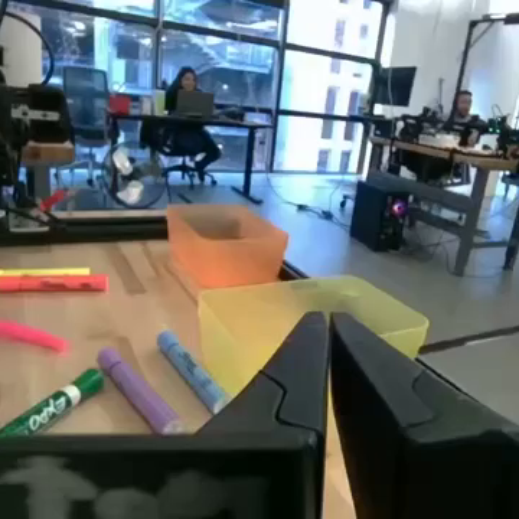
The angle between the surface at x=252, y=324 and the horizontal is 85°.
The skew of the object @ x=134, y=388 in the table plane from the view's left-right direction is 49°.
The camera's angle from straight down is 70°.
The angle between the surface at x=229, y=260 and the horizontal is 85°.
